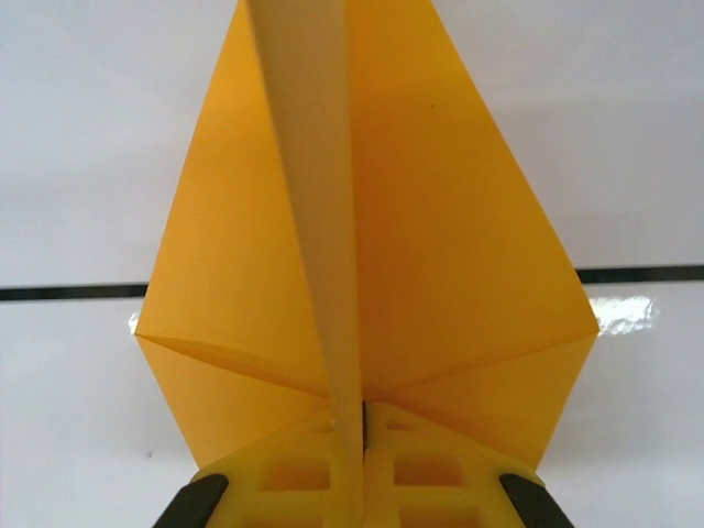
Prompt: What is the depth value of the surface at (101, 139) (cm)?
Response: Approximately 11.4 cm

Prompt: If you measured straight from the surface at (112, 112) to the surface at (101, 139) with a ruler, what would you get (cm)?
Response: Approximately 0.8 cm

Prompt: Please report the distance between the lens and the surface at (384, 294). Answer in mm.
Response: Approximately 96 mm

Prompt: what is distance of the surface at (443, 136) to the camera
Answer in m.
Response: Approximately 0.095 m

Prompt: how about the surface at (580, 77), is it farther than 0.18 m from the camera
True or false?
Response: False

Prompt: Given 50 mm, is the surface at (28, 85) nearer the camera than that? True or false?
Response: False

